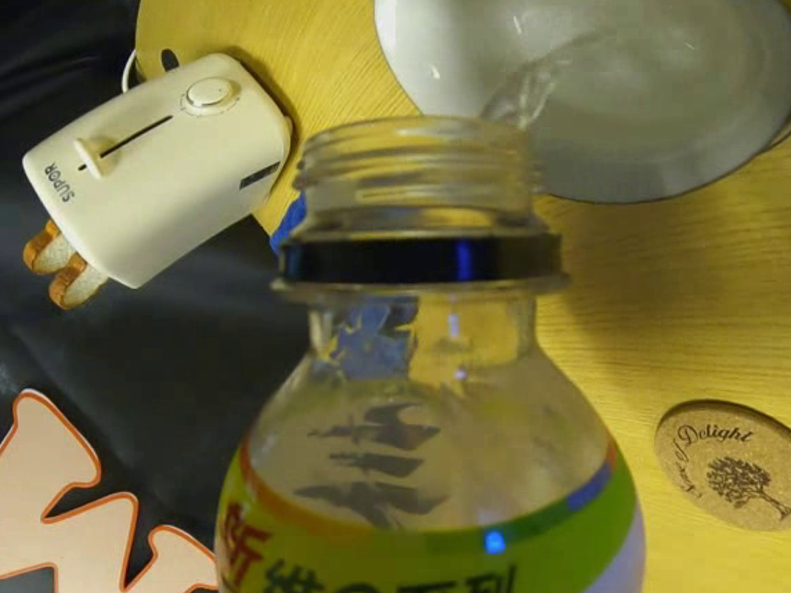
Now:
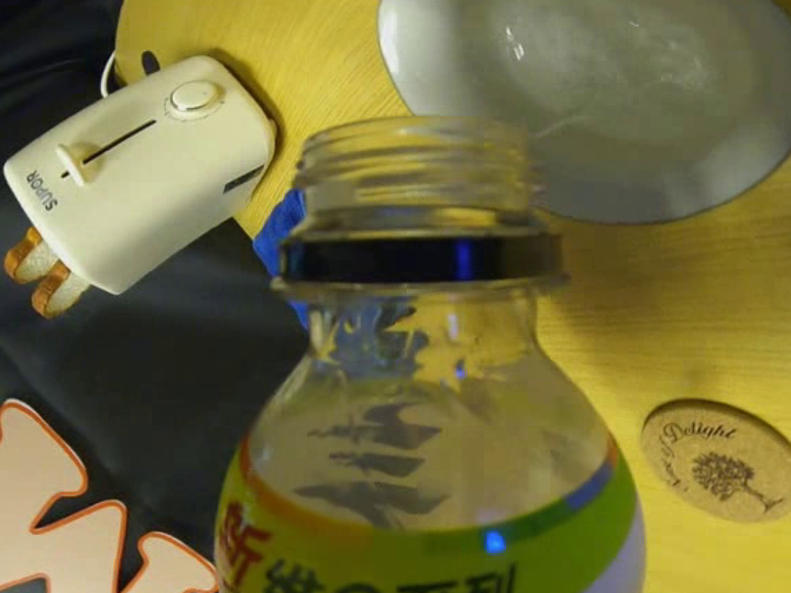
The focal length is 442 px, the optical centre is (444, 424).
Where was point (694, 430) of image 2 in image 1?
[709, 433]
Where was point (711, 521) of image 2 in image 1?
[724, 529]
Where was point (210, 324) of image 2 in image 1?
[229, 319]
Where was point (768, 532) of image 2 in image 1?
[782, 541]
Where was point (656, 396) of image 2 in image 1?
[671, 396]
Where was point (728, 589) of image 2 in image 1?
out of view
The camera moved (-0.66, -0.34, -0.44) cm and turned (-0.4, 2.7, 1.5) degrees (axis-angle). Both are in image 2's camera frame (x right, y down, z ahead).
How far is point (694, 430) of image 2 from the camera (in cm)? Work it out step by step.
Same point in image 1: (709, 433)
Lens distortion: too large to triangulate
Depth ≈ 18.5 cm
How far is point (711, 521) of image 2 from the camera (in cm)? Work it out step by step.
Same point in image 1: (724, 529)
Lens distortion: too large to triangulate
Depth ≈ 23.9 cm
